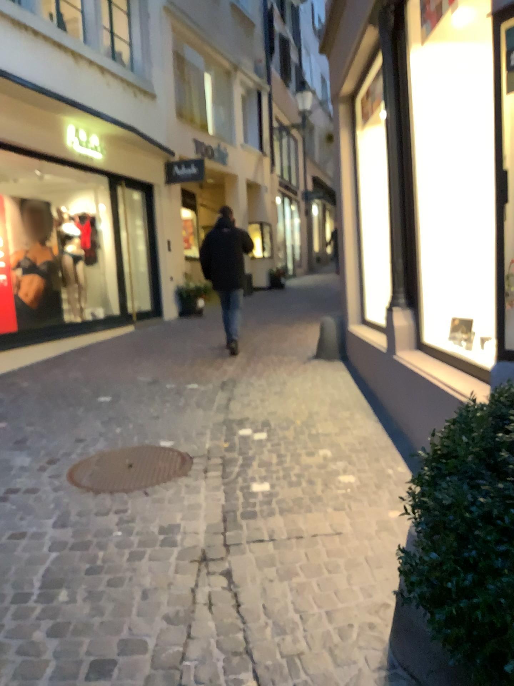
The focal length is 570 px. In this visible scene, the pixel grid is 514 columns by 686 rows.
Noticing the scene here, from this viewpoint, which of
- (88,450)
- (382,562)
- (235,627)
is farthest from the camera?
(88,450)

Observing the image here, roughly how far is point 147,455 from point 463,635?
2.87 meters

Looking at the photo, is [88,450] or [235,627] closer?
[235,627]

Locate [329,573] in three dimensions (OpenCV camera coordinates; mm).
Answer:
(285, 924, 2229)

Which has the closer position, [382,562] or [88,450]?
[382,562]

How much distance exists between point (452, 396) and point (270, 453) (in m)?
1.24

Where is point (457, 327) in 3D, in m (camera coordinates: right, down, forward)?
(1.25, -0.05, 3.54)

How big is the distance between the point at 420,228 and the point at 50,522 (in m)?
2.77

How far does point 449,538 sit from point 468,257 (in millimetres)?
3009

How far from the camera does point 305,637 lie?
1.90m

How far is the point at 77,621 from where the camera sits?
2018mm

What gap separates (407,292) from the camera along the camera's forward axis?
3768mm

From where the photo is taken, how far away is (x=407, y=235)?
372cm

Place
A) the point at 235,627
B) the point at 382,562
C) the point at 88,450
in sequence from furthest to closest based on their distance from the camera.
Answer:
the point at 88,450
the point at 382,562
the point at 235,627

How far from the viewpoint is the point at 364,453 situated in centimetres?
344

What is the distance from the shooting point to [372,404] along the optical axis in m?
4.33

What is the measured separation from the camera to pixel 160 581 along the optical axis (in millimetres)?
2252

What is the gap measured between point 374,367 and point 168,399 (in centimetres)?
173

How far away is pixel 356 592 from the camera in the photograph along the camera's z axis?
6.87ft

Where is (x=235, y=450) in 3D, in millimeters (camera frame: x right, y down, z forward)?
(-130, 735, 3676)

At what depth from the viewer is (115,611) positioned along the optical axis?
2.07m

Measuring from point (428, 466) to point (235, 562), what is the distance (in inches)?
59.0
